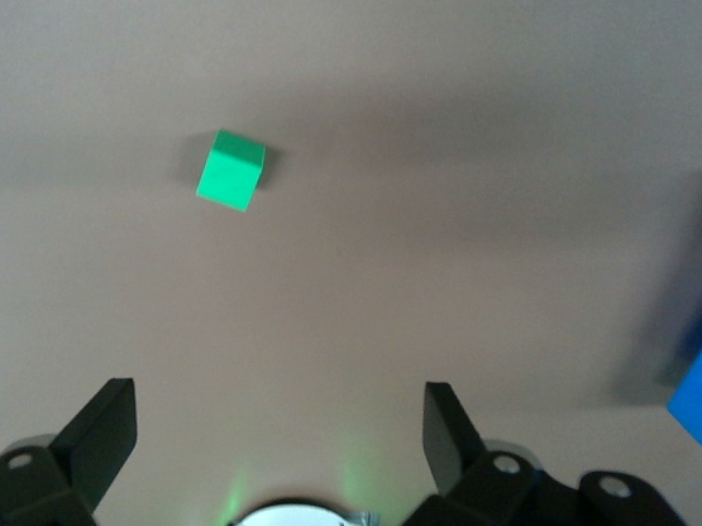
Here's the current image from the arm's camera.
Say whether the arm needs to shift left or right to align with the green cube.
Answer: left
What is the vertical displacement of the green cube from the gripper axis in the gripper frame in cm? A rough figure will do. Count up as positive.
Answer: 9
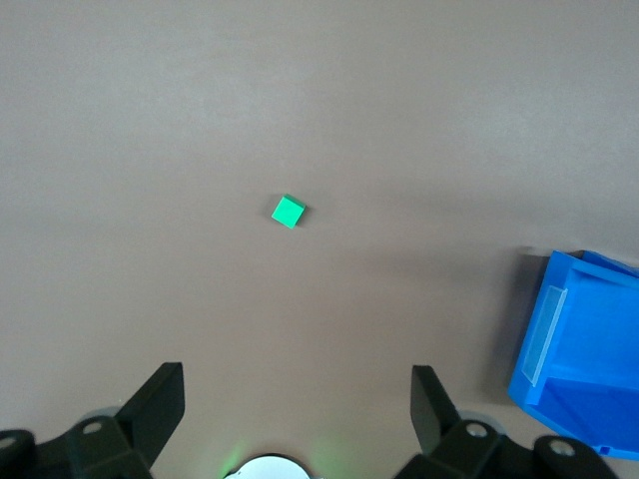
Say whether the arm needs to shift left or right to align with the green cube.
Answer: left
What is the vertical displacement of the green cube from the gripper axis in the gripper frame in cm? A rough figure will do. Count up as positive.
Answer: 8
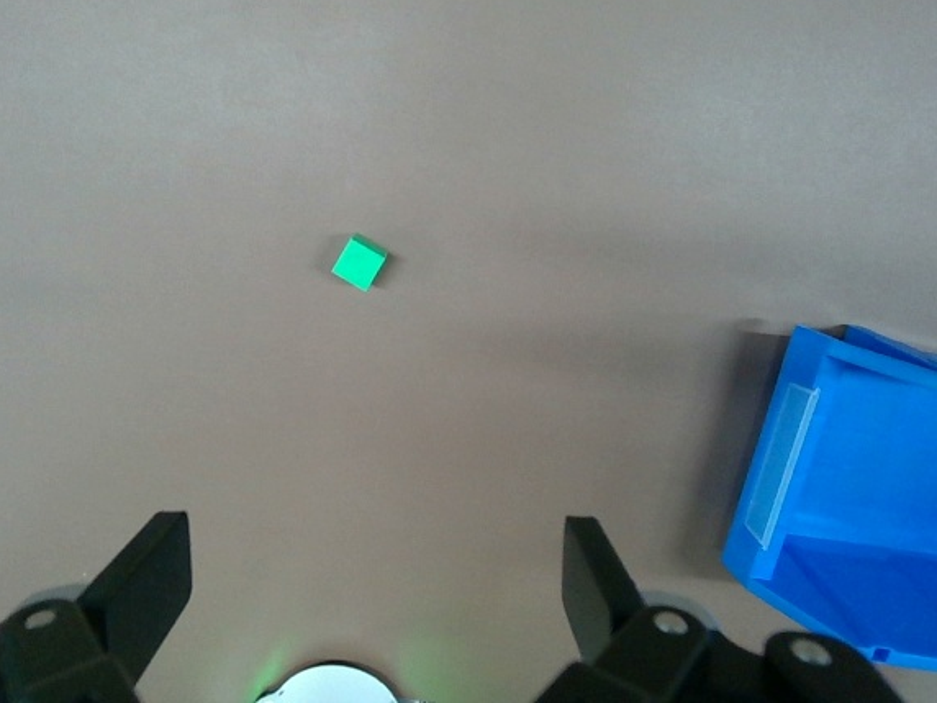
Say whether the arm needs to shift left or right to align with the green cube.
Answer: left
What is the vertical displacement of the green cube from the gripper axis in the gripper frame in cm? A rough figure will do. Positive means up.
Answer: 8
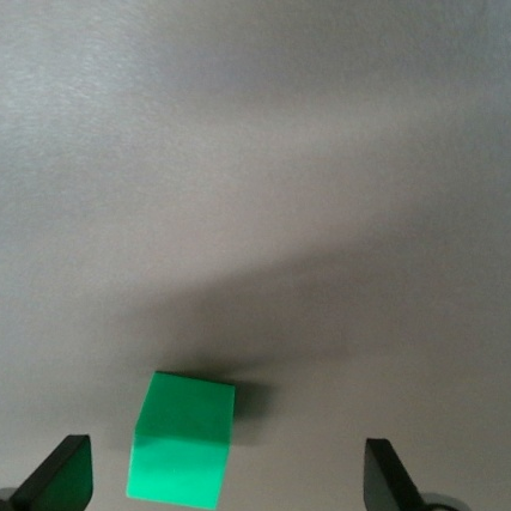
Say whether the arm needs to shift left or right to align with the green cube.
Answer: left
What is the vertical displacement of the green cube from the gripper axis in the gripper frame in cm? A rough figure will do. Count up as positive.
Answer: 1
